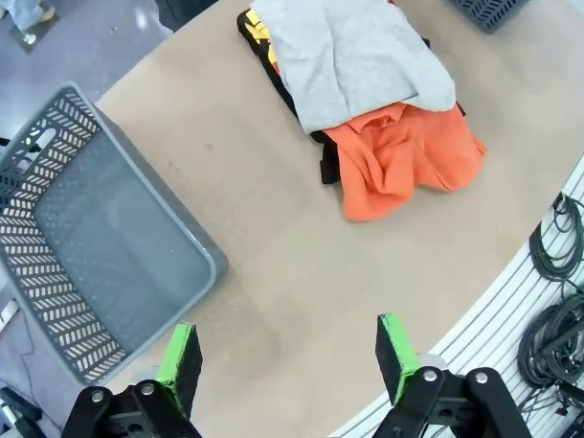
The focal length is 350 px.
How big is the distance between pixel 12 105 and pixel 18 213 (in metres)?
1.62

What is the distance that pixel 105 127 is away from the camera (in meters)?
0.32

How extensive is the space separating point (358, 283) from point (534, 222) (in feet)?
0.98

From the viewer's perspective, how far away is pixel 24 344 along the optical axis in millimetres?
1282

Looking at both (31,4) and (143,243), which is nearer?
(143,243)

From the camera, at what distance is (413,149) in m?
0.39

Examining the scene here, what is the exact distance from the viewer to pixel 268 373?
427 millimetres

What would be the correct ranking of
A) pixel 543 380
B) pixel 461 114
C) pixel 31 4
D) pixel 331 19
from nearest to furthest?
pixel 331 19
pixel 461 114
pixel 543 380
pixel 31 4

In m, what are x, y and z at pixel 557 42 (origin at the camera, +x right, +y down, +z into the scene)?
(0.521, -0.343, 0.466)

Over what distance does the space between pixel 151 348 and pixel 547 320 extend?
734mm

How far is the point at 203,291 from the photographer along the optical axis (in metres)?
0.31

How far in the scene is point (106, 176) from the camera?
44.2cm

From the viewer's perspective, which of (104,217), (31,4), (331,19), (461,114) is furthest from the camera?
(31,4)

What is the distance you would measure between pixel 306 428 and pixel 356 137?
0.39 meters

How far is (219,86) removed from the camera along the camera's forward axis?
0.46 metres

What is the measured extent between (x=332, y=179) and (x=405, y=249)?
133 mm

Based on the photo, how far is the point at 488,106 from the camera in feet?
1.49

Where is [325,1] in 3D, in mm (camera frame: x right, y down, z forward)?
(37, -240, 329)

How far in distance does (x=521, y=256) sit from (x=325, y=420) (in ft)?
1.58

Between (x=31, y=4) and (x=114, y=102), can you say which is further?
(x=31, y=4)

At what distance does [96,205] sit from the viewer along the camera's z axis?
43.9 cm

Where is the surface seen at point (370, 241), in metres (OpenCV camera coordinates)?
(0.102, 0.028, 0.439)
